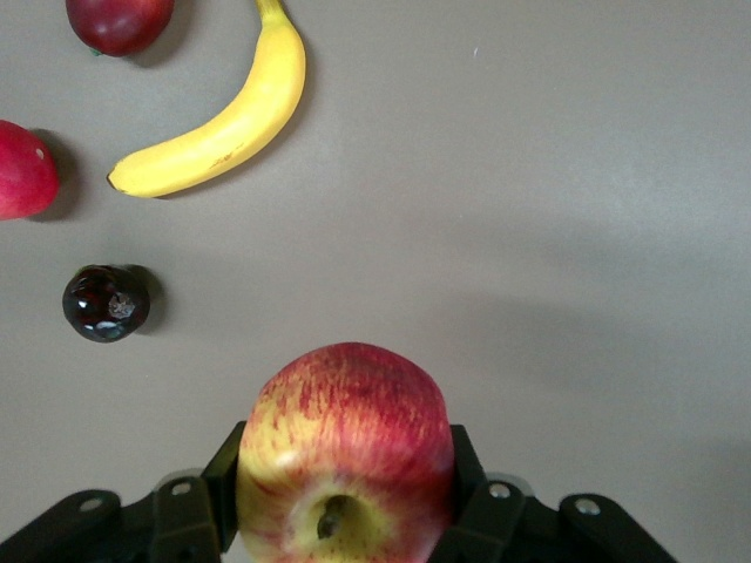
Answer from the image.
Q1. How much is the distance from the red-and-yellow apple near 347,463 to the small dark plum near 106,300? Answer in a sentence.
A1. That's roughly 0.306 m.

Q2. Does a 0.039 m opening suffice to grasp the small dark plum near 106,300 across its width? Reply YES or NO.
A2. NO.

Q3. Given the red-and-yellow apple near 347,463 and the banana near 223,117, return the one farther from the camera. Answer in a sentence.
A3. The banana is farther.

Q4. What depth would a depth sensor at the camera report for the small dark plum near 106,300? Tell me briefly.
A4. Around 0.345 m.

